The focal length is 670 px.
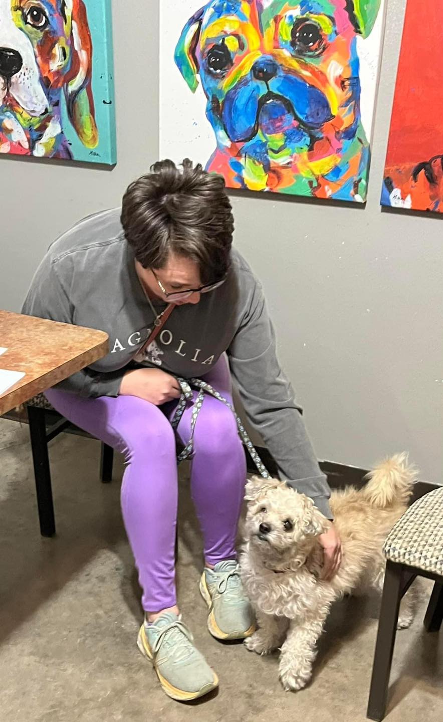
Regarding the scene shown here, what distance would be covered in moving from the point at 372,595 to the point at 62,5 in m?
1.66

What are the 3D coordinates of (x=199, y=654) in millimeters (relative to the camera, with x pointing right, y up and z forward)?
(-45, -587, 1344)

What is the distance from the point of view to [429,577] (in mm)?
1107

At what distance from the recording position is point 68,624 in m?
1.49

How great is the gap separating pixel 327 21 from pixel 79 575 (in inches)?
55.7

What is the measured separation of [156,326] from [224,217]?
0.30 metres

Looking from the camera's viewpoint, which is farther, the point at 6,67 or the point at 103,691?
the point at 6,67

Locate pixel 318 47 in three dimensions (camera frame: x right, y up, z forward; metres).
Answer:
(0.22, 0.71, 1.53)

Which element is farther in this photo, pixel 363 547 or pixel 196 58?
pixel 196 58

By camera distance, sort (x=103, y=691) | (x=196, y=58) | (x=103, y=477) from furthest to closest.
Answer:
(x=103, y=477) → (x=196, y=58) → (x=103, y=691)

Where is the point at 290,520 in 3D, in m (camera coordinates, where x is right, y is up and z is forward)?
(0.13, -0.29, 1.22)

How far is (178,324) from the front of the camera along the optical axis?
1.40 metres

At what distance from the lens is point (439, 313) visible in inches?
66.3

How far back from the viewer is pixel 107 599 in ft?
5.15

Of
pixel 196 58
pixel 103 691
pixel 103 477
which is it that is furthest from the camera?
pixel 103 477

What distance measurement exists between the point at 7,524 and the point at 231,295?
93 centimetres

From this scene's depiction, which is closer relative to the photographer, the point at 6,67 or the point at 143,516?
the point at 143,516

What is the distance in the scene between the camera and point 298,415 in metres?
1.42

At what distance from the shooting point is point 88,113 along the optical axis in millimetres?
1797

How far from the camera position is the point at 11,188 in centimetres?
202

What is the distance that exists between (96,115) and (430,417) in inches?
47.2

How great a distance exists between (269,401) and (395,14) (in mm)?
895

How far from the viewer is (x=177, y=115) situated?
1.71 m
